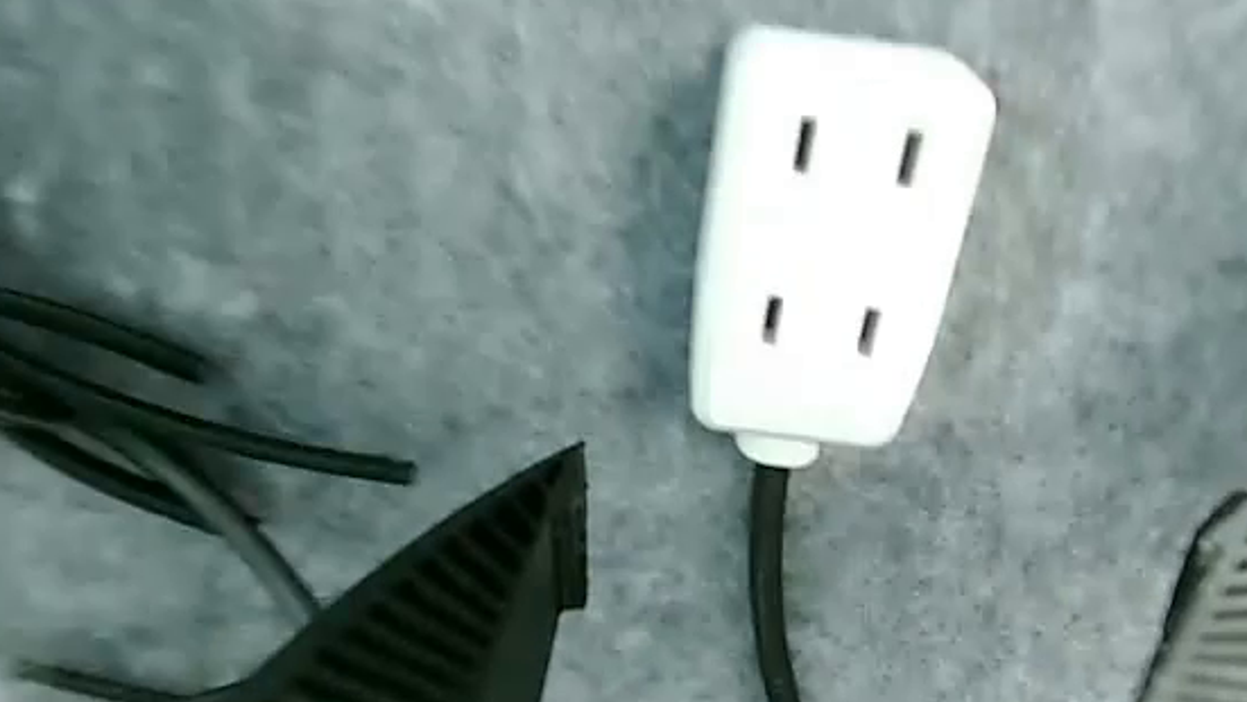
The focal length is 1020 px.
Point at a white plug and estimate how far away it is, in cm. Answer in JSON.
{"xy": [852, 141], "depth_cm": 11.5}
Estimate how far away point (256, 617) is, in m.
0.171
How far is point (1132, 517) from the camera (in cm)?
15.3
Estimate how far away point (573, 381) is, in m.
0.150
